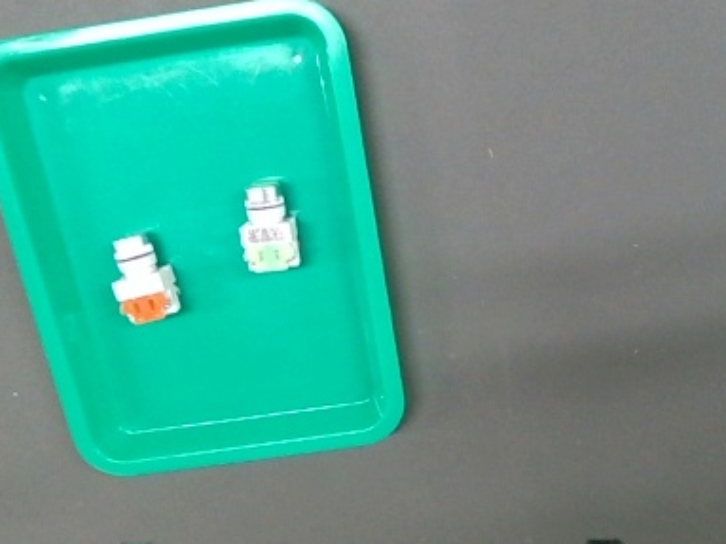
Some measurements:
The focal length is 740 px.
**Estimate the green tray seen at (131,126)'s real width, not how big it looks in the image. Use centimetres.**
Approx. 26.5 centimetres

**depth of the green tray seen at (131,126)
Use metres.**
Approx. 0.534 metres

